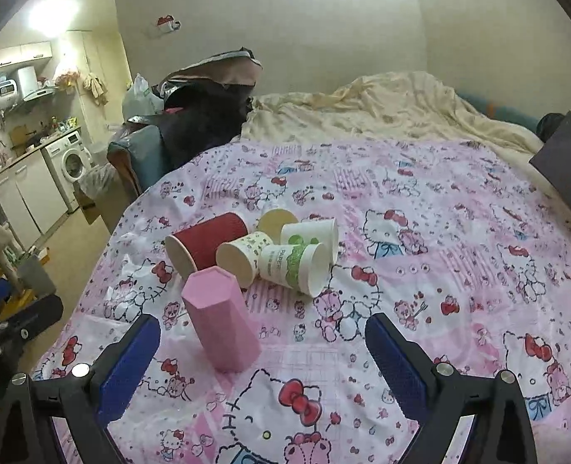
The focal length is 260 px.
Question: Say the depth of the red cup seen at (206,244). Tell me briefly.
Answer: It's 369 millimeters away.

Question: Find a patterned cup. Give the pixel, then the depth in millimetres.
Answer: (243,254), 343 millimeters

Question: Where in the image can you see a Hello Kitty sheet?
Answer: (439,266)

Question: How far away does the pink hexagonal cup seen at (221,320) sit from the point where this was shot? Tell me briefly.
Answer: It's roughly 214 millimeters from the lens.

